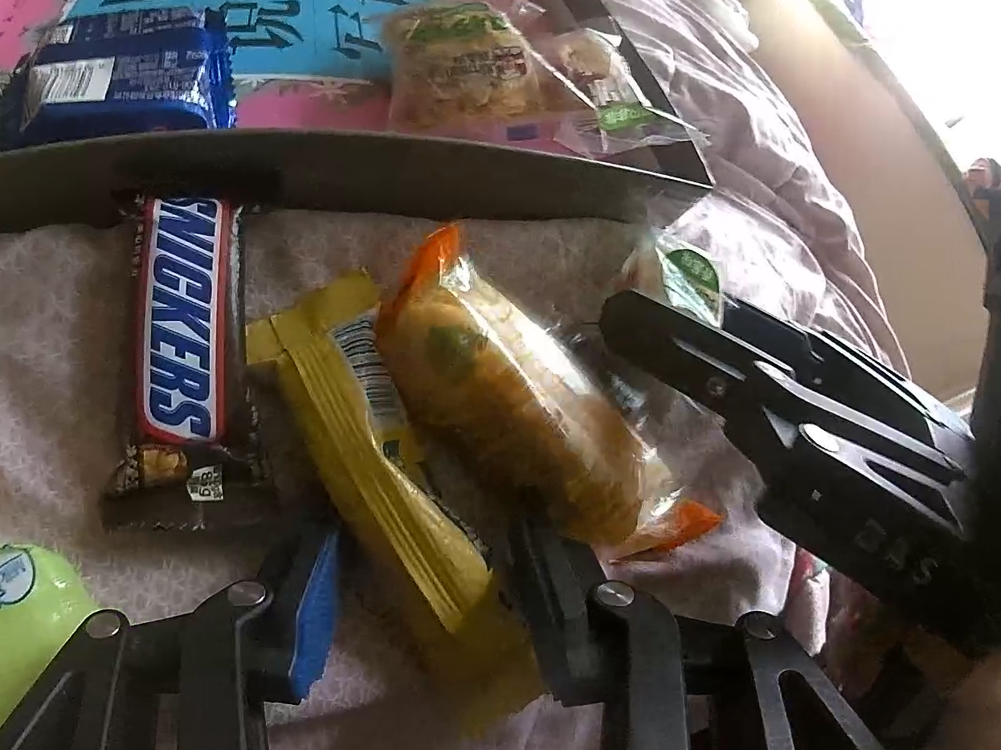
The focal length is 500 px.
### Suppose a bug flipped the camera feed horizontally. Would the blue packet at pixel [120, 79] then show up to the right or left of the long yellow packet at pixel [386, 465]?
right

### Which way would a fan aimed from the blue packet at pixel [120, 79] at the orange-ended biscuit packet at pixel [514, 401] push the air, left or right as seen by the camera?
right

